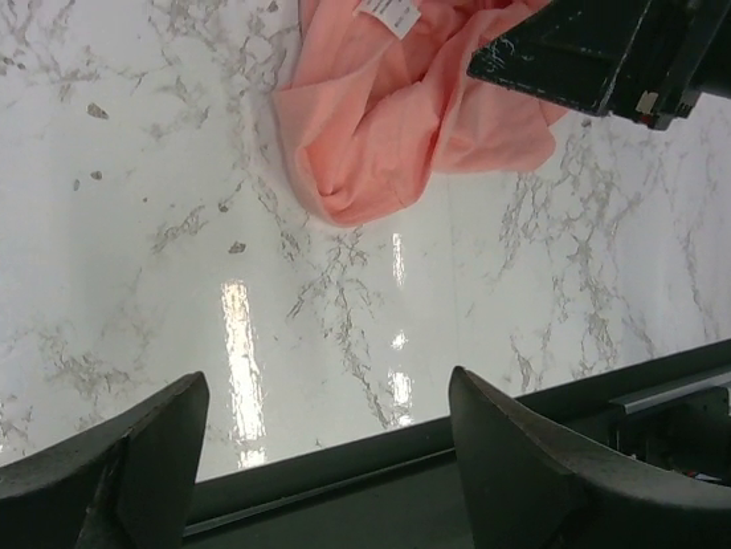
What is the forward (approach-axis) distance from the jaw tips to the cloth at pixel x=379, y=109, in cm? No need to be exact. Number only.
22
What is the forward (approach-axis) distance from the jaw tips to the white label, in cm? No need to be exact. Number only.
25
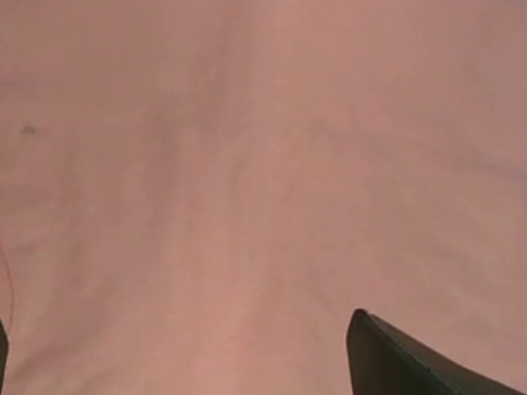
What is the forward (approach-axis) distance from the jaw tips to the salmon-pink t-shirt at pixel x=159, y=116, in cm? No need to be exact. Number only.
16
